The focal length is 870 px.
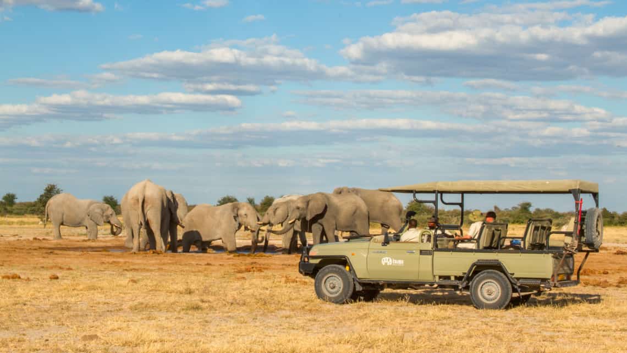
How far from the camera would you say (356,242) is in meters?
17.3

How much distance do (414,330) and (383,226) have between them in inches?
1031

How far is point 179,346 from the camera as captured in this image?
475 inches

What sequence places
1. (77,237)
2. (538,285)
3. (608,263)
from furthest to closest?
(77,237)
(608,263)
(538,285)

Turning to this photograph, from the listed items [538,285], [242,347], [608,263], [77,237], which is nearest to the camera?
[242,347]

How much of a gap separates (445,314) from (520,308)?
77.4 inches

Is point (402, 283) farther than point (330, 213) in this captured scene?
No

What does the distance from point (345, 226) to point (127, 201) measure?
8769 millimetres

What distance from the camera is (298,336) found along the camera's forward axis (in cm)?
1291

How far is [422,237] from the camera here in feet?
55.2

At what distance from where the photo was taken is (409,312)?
16.1 m

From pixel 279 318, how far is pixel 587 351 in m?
5.57

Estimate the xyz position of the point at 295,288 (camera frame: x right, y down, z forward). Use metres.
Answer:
(-0.43, 2.61, 20.28)

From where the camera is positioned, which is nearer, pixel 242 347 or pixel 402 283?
pixel 242 347

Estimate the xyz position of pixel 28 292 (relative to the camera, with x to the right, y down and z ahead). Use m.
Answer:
(-5.92, 2.41, 18.06)

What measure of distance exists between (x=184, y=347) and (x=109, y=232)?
1891 inches

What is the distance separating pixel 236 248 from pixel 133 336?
23.5 m

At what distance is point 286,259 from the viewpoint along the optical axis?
104 feet

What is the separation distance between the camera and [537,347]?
12328 millimetres

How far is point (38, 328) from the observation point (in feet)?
45.3

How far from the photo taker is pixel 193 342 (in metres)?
12.4

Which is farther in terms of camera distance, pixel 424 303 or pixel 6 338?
pixel 424 303

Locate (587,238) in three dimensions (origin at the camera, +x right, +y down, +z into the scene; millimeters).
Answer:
(4910, 1120, 15602)
